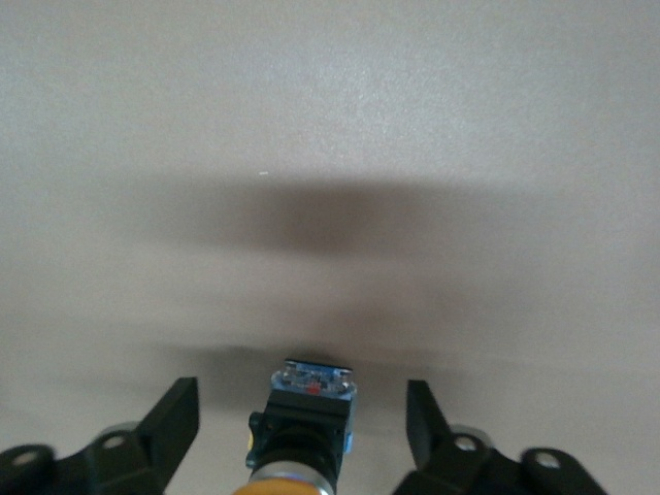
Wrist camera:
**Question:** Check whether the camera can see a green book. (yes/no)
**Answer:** no

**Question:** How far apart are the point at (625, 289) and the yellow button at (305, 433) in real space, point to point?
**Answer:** Somewhere around 14.4 cm.

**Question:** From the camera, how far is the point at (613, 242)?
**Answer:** Approximately 16.4 cm.

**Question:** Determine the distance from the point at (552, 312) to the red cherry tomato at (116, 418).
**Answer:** This photo doesn't show any red cherry tomato.

